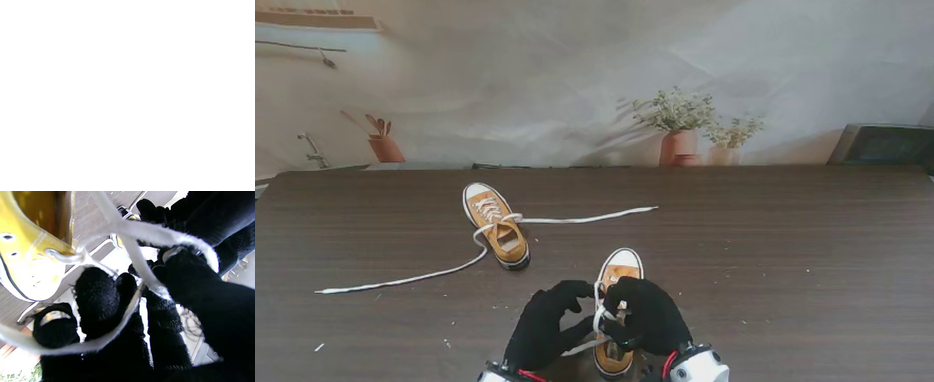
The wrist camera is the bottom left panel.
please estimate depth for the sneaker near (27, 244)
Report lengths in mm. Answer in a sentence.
By my estimate, the sneaker near (27, 244) is 97 millimetres from the camera.
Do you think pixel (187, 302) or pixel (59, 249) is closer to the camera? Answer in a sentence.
Between pixel (187, 302) and pixel (59, 249), the one that comes first in depth is pixel (187, 302).
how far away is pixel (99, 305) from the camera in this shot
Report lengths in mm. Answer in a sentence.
The distance from the camera to pixel (99, 305) comes out to 74 millimetres.
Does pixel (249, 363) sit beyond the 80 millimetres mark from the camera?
no
